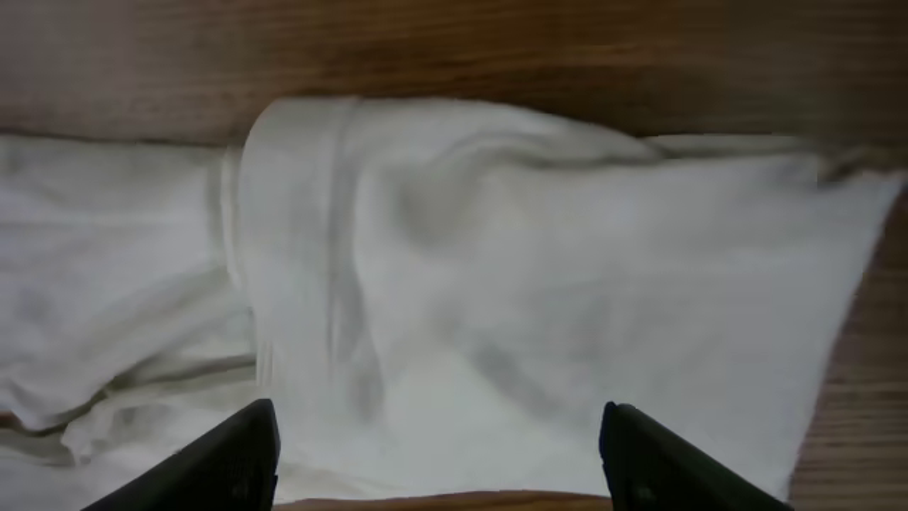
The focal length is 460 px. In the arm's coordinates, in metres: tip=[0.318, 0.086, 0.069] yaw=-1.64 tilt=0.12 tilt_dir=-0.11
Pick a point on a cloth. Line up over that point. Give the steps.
Cloth: pixel (500, 267)
Where the gripper would land: (449, 293)
Gap right in the picture ≈ 0.017 m
Gap up in the picture ≈ 0.010 m
Picture right, in the arm's axes = (cos(yaw), sin(yaw)) = (cos(-1.64), sin(-1.64)) = (-0.069, -0.998)
Picture up, in the arm's axes = (-sin(yaw), cos(yaw)) = (0.998, -0.069)
Move = gap right × picture right + gap up × picture up = 0.017 × (-0.069, -0.998) + 0.010 × (0.998, -0.069) = (0.009, -0.018) m
Goal = tip + move = (0.318, 0.086) + (0.009, -0.018) = (0.327, 0.068) m
Length of the move = √(0.009² + (-0.018)²) = 0.02012 m
Lined up to begin with (within 0.02 m)? 0.02012 ≥ 0.02, so no
